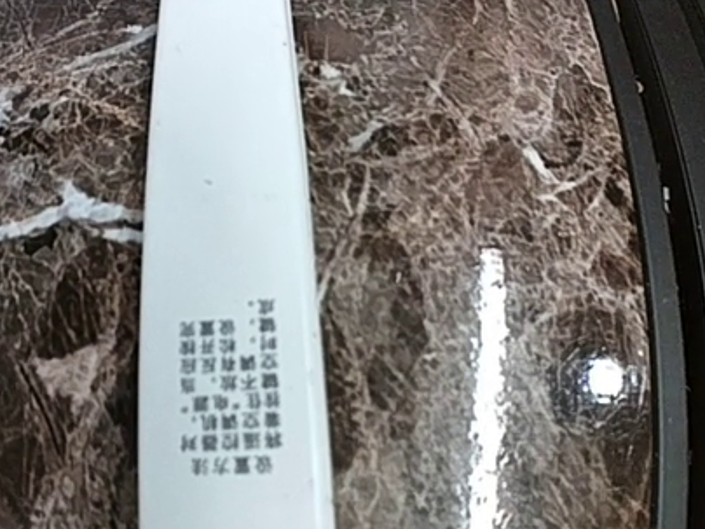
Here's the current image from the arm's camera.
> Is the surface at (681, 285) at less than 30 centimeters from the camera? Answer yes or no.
Yes.
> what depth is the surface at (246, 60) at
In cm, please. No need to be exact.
11 centimeters.
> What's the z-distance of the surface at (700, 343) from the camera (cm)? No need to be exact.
13 centimeters.
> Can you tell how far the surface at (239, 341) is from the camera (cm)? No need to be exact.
9 centimeters.
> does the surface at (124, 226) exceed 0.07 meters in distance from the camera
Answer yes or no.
Yes.
